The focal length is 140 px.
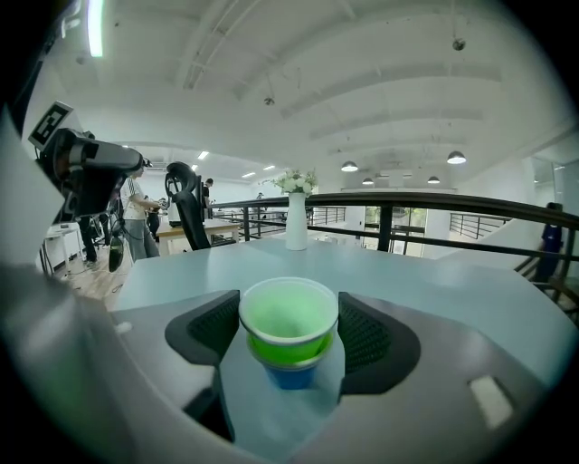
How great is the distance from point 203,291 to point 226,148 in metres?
3.752

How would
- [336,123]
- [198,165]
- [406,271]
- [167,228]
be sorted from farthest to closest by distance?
[198,165]
[336,123]
[167,228]
[406,271]

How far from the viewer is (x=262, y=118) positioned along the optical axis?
124.99 inches

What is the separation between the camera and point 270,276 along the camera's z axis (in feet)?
1.167

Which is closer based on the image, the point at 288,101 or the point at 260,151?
the point at 288,101

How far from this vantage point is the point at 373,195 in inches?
26.68

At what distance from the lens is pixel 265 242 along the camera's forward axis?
0.704m

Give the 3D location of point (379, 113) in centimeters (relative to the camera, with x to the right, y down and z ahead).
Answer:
(250.7, -319.1, 281.3)

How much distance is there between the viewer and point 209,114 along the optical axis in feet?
7.627

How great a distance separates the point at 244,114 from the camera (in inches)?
111.68

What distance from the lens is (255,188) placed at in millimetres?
6775

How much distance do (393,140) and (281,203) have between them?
515.9cm

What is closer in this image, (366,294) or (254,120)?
(366,294)

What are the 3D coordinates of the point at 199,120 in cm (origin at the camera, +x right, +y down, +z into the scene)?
(-203.3, -236.5, 224.8)

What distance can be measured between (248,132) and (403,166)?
594.8 centimetres

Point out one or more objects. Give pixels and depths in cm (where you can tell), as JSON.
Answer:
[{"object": "vase", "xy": [296, 220], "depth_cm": 56.6}, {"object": "blue cup", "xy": [291, 374]}, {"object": "green cup", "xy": [289, 322]}]

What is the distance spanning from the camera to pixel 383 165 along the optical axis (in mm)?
4941

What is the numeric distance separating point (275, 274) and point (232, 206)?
1697mm
